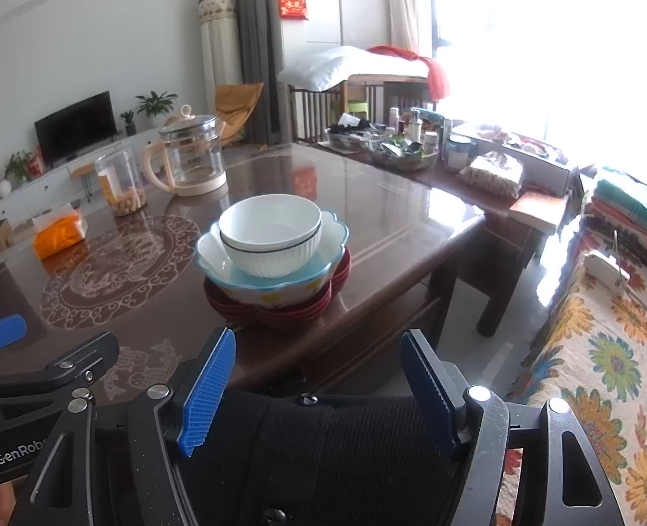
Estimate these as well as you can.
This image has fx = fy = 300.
What's the range from the camera to the spot at pixel column 336, row 7? That's 217.1 centimeters.
How far is the spot at pixel column 556, row 204 from me, looking through this camera? It's about 65.9 centimeters away.
Out of the spot at pixel column 351, row 104 and the spot at pixel column 63, row 275, which is closer in? Pretty sure it's the spot at pixel column 63, row 275.
Guess how far the spot at pixel column 436, row 255 is from the lens. Its depth is about 45.2 centimeters.
